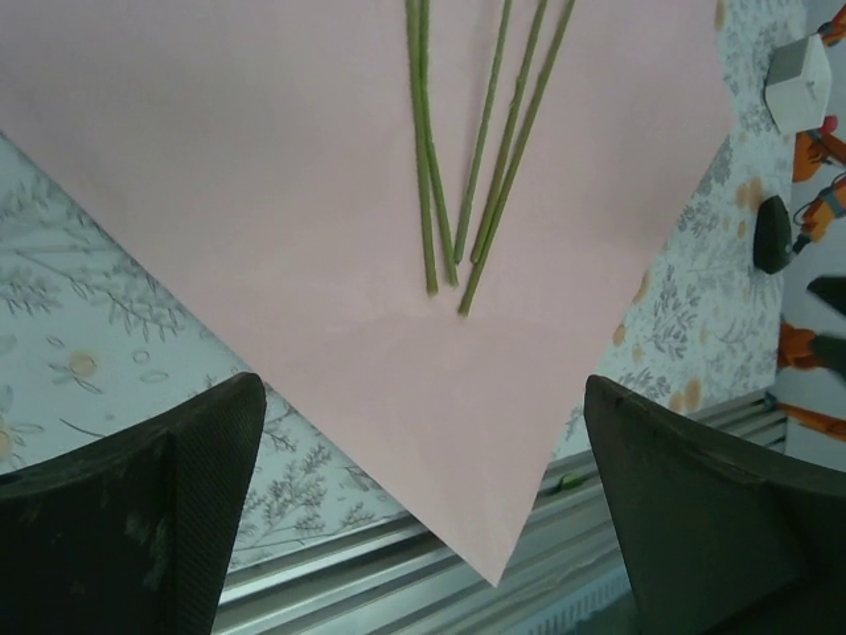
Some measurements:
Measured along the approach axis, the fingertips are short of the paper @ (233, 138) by 143 millimeters.
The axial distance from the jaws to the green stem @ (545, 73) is 293 millimeters.
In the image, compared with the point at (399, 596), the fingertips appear higher.
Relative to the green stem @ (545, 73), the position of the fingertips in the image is lower.
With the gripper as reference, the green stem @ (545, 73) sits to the right.
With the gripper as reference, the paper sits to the left.
